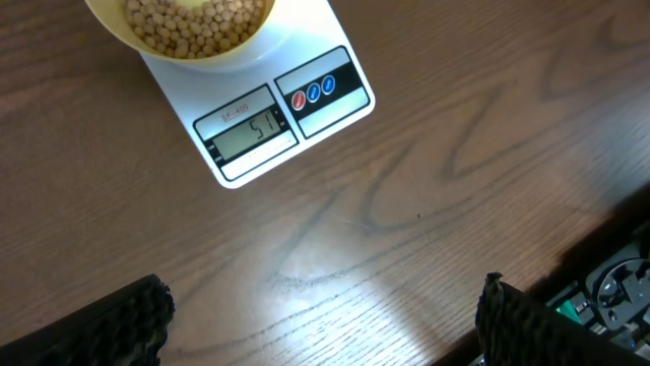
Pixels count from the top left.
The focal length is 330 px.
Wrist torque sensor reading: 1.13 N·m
Q: what depth is the spot at pixel (416,245) at
Answer in millimeters.
A: Roughly 319mm.
Q: Depth-wise, which is further back, the spot at pixel (420,26) or the display at (249,133)?
A: the spot at pixel (420,26)
Q: What is the depth value of the spot at pixel (283,65) in millimeters?
A: I'd estimate 268mm.
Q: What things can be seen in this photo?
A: A kitchen scale, a bowl of small round beige pieces, a wooden table, black gripper fingers and some dark equipment at the right edge are in view.
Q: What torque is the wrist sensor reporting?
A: The wrist sensor is reporting a torque of 1.13 N·m.
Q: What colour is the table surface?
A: The table surface is brown.
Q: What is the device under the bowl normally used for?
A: Weighing food or ingredients.
